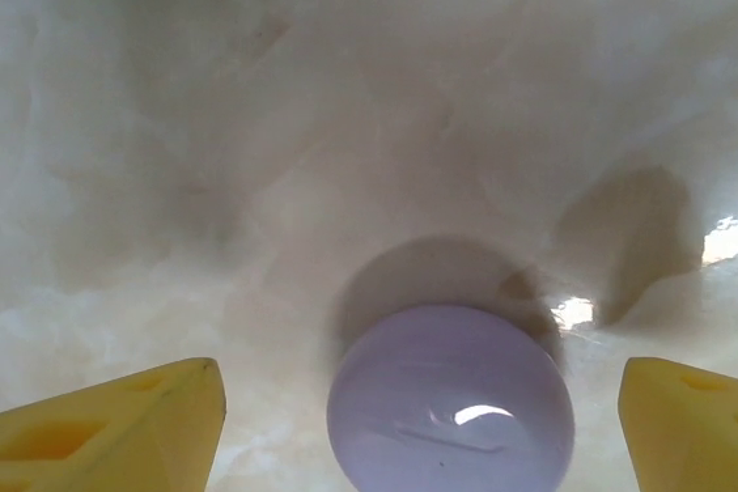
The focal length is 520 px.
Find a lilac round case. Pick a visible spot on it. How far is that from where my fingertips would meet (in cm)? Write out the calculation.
Where the fingertips would meet: pixel (422, 383), depth ≈ 9.3 cm
Lilac round case: pixel (452, 408), depth ≈ 9.0 cm
Forward = object depth - fingertip depth = 9.0 - 9.3 = -0.3 cm
Right of the fingertips ≈ 0.5 cm
Down from the fingertips ≈ 0.3 cm
Distance = √(forward² + right² + down²) = √((-0.3)² + 0.5² + 0.3²) = 0.7 cm
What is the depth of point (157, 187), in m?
0.110
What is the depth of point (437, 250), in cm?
10.4
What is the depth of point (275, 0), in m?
0.093
